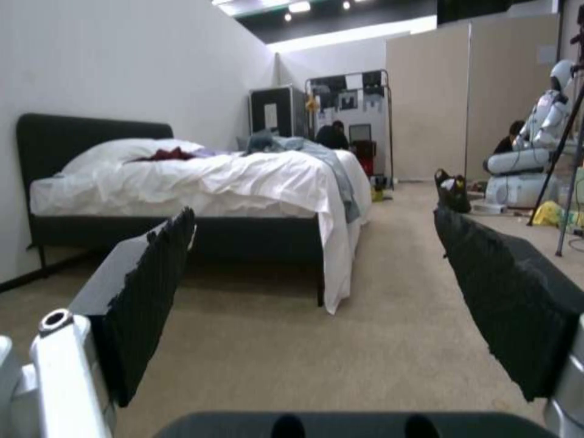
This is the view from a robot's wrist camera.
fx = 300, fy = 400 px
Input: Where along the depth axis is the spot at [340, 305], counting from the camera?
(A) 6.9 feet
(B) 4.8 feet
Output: B
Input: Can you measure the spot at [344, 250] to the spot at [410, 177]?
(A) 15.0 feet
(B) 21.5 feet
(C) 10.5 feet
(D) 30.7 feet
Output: A
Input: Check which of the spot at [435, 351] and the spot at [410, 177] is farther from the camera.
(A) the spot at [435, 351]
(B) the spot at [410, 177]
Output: B
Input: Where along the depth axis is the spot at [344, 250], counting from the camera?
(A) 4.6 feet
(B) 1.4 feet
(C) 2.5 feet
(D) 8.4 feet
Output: A
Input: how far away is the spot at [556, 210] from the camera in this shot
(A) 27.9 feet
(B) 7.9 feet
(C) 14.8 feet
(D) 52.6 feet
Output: B
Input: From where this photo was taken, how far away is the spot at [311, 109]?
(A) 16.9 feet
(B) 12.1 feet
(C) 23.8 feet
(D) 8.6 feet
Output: A
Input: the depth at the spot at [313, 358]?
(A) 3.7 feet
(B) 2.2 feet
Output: A
